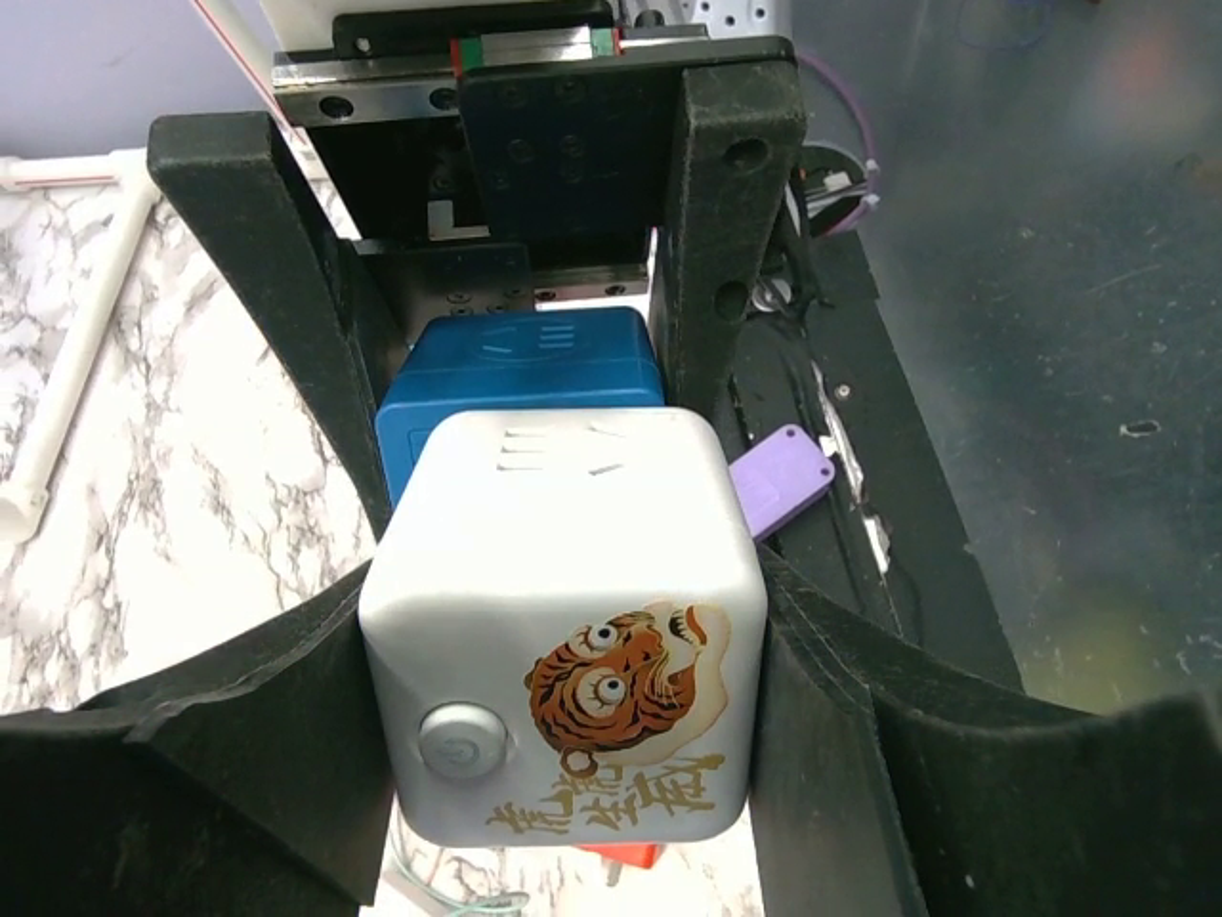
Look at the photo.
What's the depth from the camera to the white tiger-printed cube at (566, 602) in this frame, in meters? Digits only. 0.099
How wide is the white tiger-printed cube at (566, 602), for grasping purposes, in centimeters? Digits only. 5.4
